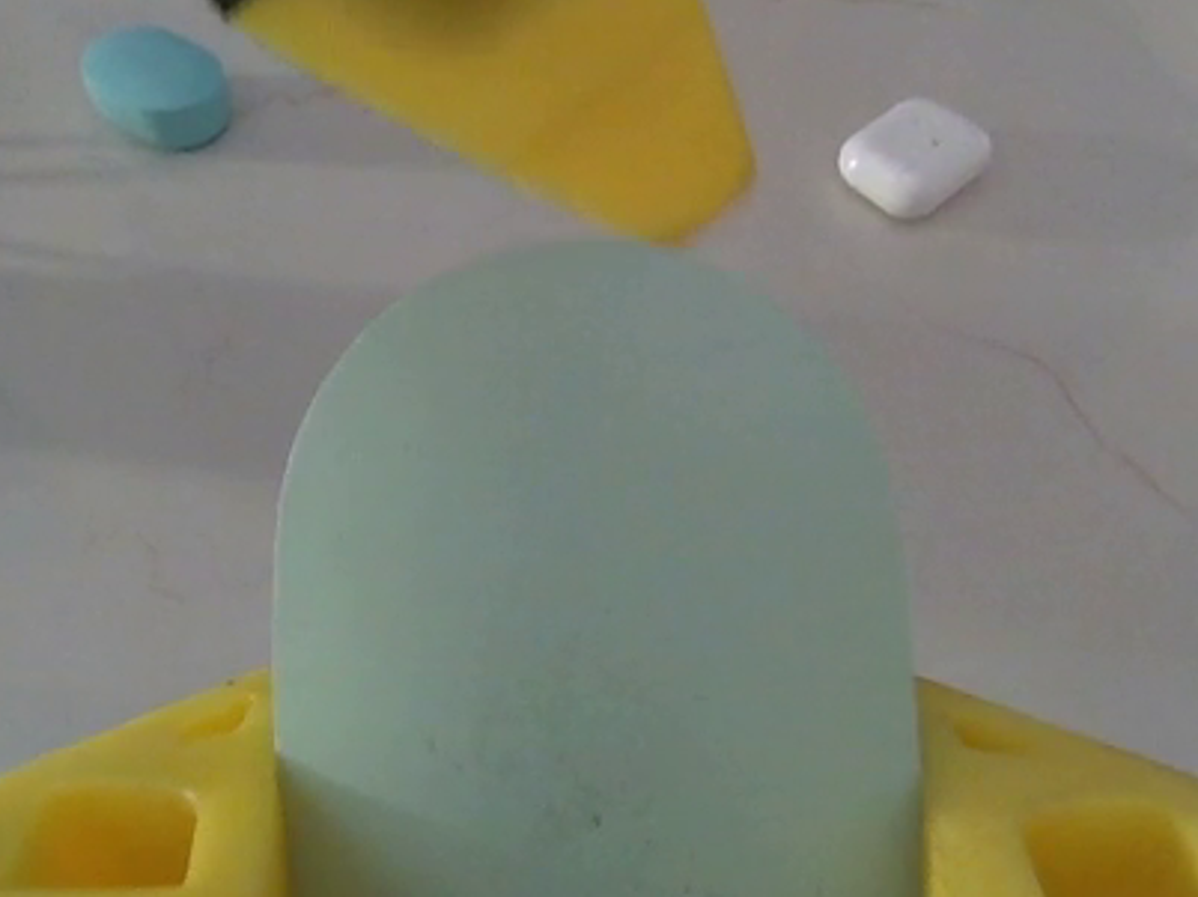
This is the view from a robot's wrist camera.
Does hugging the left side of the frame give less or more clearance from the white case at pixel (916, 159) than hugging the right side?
more
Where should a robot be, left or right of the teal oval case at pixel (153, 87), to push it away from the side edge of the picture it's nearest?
left
